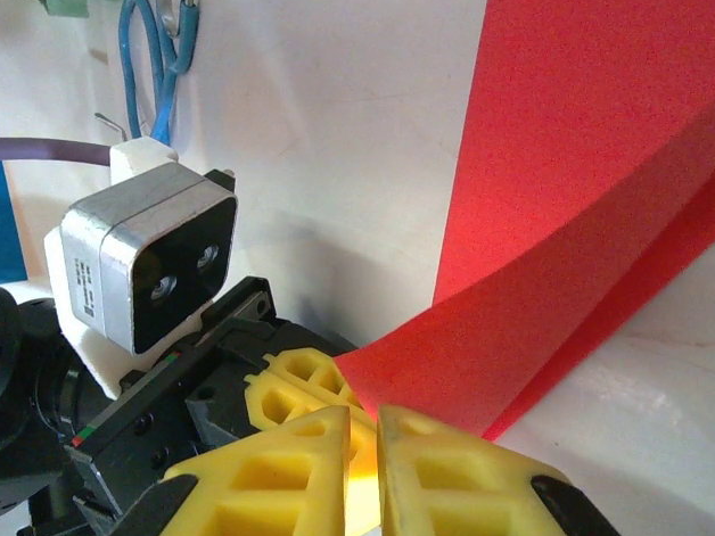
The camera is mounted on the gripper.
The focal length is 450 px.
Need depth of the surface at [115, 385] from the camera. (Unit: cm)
I'd say 14.9 cm.
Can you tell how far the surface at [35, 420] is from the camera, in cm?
Maybe 18.7 cm.
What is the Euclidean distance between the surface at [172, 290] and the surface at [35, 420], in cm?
~12.0 cm
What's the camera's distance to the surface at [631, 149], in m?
Roughly 0.089 m from the viewpoint.
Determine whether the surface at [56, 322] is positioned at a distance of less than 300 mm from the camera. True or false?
true
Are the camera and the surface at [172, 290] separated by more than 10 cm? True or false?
true
